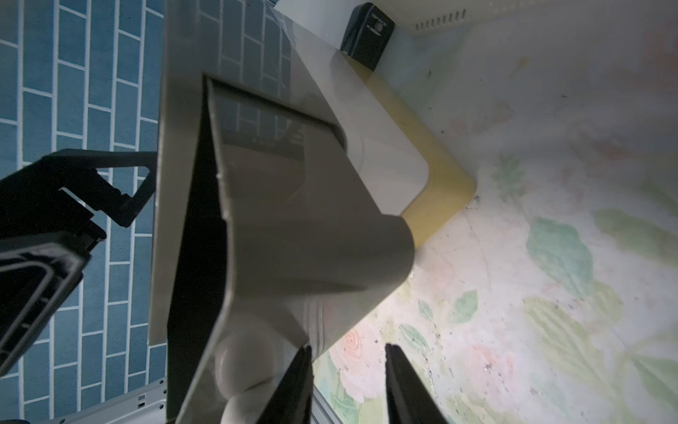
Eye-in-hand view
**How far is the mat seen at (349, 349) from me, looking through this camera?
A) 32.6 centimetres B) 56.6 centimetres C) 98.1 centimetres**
A

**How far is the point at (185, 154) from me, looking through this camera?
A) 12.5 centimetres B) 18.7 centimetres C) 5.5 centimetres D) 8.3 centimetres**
D

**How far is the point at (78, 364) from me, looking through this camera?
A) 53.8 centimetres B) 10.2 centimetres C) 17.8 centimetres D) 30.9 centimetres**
A

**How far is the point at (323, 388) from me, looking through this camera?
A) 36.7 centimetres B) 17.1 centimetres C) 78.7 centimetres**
A

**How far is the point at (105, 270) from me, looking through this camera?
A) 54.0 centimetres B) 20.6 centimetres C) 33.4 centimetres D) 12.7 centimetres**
A

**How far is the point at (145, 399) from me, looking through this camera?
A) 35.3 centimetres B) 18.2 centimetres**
A

